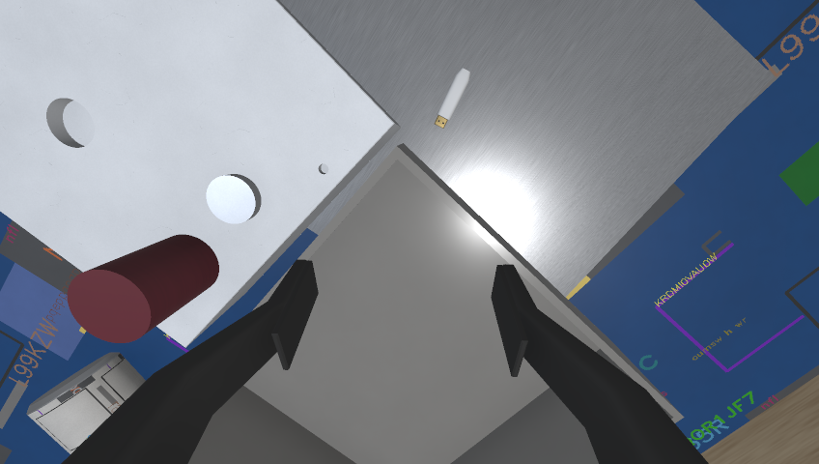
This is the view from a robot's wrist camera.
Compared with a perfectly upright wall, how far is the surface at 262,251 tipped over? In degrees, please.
90 deg
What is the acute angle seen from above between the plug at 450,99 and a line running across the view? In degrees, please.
64 deg
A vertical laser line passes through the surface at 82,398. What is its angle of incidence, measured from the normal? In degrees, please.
49 deg
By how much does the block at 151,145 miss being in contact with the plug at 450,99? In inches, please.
1 in
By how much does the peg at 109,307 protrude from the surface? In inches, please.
2 in
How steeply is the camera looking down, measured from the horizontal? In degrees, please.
74 deg
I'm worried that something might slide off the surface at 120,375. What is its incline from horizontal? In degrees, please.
82 deg
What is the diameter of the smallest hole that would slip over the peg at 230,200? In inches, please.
1 in
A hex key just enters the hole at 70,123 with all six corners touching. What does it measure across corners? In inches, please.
1 in
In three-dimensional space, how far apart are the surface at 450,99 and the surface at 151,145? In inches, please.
7 in
